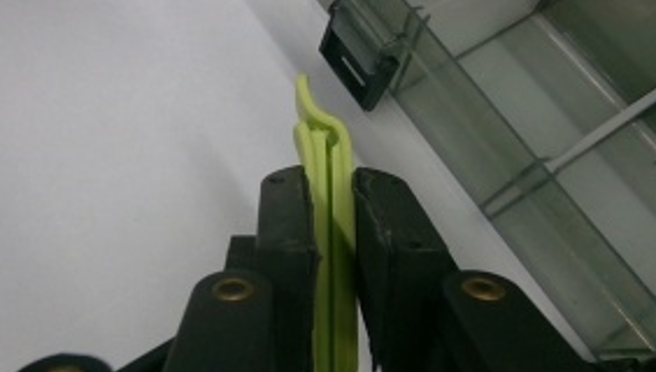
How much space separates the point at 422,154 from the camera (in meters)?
0.162

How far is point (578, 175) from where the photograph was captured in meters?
0.163

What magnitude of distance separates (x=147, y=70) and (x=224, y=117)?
32mm

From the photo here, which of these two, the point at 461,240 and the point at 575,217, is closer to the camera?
the point at 575,217

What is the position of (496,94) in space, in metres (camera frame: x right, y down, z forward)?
(0.055, -0.030, 0.170)

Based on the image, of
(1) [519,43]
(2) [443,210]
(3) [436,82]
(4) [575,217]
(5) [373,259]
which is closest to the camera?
(5) [373,259]

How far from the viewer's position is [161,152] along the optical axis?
0.512 feet

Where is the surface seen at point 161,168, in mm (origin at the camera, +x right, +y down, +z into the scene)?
(-52, -5, 154)

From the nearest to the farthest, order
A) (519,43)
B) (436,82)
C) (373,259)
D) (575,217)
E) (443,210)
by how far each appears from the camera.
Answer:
(373,259)
(575,217)
(436,82)
(443,210)
(519,43)

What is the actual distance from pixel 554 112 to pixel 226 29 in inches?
4.43

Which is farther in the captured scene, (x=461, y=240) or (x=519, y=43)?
(x=519, y=43)

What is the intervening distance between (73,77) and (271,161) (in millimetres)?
73

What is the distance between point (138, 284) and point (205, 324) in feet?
0.302

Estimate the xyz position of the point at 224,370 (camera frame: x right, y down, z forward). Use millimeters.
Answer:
(-11, 20, 54)

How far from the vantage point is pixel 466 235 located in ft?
0.507

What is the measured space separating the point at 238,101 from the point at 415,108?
56 mm

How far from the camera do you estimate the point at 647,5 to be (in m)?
0.145

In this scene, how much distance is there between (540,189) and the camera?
12.1 cm

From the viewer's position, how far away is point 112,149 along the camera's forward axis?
0.509 ft

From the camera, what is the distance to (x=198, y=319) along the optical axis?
61 mm

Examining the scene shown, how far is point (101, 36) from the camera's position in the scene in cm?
16.8
